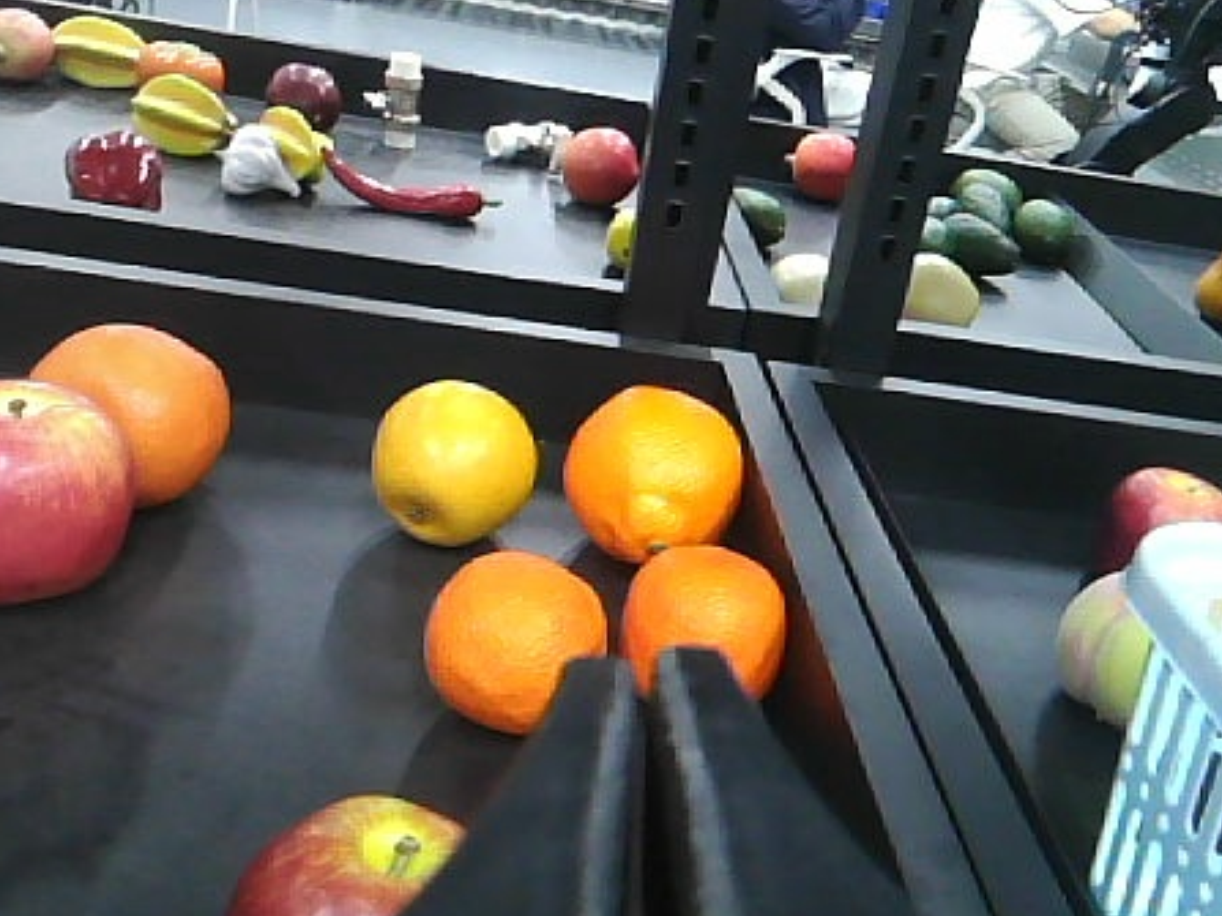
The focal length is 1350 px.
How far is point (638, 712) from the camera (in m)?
0.107
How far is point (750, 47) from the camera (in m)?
0.801
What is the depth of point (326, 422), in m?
0.821
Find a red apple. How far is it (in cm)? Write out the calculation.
Position in the image: (15, 474)
Opposite edges: (12, 381), (12, 602)
Apparent span = 602 - 381 = 221 px
Actual span ~ 9.5 cm
Depth = focal length * actual span / apparent span = 1350 * 9.5 / 221 = 58.0 cm
